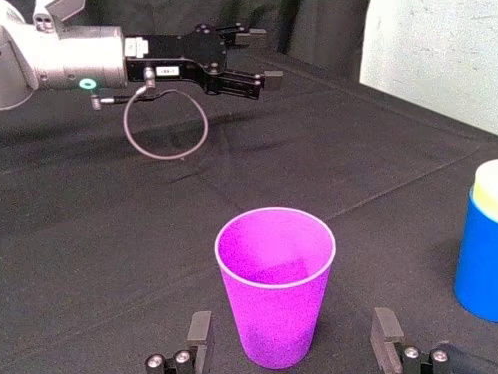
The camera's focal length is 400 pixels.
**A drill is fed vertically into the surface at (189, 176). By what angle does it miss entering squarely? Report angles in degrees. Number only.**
0

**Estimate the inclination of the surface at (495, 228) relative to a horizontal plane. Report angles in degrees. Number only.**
86

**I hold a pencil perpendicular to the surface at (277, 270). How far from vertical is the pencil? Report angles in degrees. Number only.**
84

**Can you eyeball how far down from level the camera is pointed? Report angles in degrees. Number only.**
33

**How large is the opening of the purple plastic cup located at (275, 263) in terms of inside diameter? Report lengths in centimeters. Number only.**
6.0

